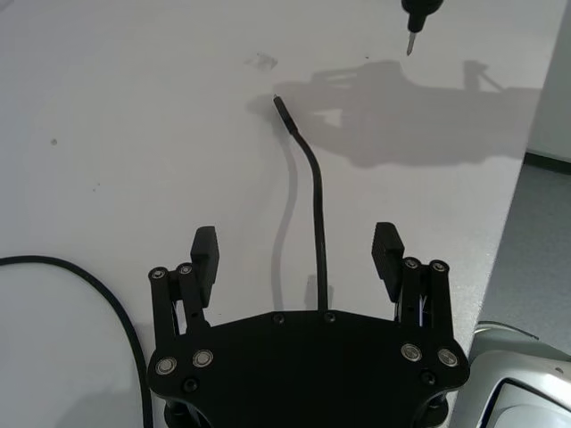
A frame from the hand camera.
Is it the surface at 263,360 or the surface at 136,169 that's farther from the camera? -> The surface at 136,169
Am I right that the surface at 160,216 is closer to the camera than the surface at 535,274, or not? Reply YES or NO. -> YES
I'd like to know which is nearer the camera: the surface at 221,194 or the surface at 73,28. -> The surface at 221,194
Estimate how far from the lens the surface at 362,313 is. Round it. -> 20 cm
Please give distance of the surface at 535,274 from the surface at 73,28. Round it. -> 109 cm
